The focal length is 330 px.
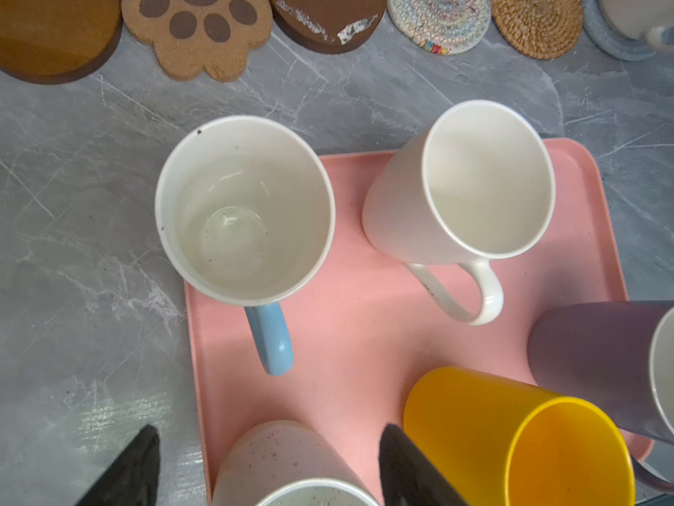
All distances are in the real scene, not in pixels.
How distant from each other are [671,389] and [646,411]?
1.8cm

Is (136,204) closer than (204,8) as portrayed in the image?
Yes

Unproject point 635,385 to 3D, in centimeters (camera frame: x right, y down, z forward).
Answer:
(18.2, 7.7, 25.1)

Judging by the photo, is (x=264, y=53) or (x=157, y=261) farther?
(x=264, y=53)

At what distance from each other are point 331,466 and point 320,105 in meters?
0.25

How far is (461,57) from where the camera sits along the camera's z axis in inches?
13.66

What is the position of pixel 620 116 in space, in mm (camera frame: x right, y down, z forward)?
(281, -130, 407)

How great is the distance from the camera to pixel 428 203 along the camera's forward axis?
185 millimetres

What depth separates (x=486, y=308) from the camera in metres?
0.21

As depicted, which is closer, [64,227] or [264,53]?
[64,227]

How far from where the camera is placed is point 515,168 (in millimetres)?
230

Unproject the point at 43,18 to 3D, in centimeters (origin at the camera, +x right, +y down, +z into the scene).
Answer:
(-21.1, -15.9, 20.6)

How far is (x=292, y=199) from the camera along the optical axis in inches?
7.62

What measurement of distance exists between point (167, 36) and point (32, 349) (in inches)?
9.31

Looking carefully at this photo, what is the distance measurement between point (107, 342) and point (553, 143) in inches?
16.17

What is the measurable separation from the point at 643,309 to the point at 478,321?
0.452ft

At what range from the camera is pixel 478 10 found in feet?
1.16

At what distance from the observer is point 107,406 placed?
20.3 centimetres

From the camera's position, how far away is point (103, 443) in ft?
0.66

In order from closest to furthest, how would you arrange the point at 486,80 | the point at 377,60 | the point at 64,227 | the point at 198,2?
the point at 64,227
the point at 198,2
the point at 377,60
the point at 486,80

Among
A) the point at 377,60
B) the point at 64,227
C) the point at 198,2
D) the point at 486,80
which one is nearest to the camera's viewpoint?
the point at 64,227

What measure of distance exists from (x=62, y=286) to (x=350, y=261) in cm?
21.3

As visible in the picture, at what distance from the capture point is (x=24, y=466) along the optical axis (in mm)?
181
